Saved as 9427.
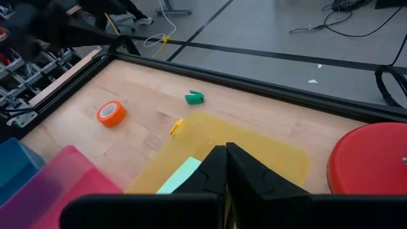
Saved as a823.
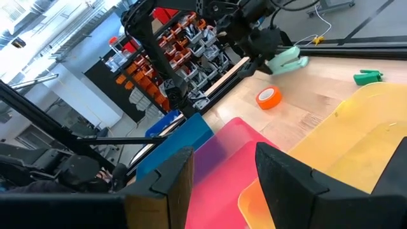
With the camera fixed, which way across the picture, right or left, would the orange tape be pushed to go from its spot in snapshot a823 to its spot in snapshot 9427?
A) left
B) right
A) left
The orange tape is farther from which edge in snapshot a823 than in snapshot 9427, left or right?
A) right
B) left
B) left
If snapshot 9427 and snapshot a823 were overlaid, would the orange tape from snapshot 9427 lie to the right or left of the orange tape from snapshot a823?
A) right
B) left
B) left
